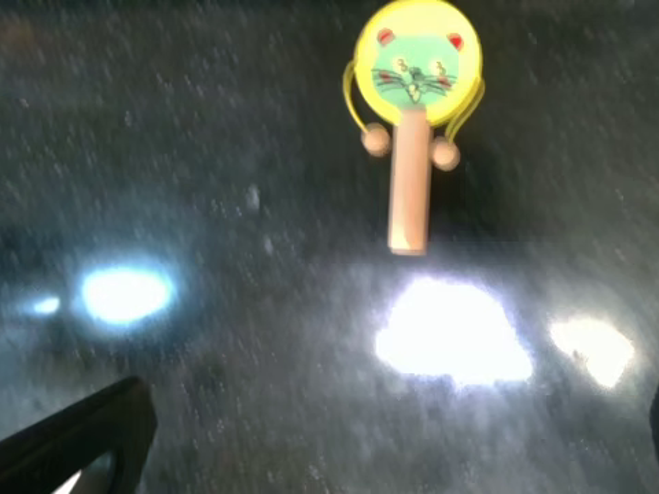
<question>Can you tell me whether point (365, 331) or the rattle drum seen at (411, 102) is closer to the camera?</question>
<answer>rattle drum seen at (411, 102)</answer>
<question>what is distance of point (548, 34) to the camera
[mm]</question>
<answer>168</answer>
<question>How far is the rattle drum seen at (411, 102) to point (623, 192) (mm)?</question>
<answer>92</answer>
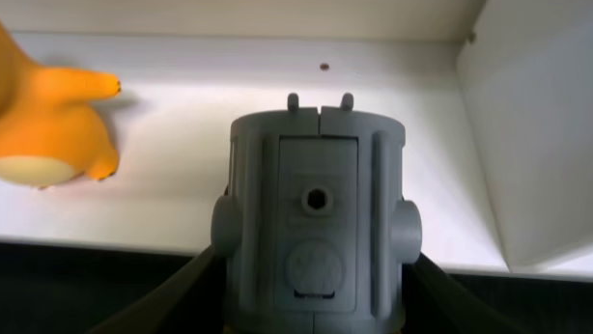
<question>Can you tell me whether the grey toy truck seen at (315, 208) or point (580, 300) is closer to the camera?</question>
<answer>grey toy truck seen at (315, 208)</answer>
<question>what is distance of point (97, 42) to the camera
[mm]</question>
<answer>279</answer>
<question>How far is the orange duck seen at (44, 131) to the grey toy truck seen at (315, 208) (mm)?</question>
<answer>162</answer>
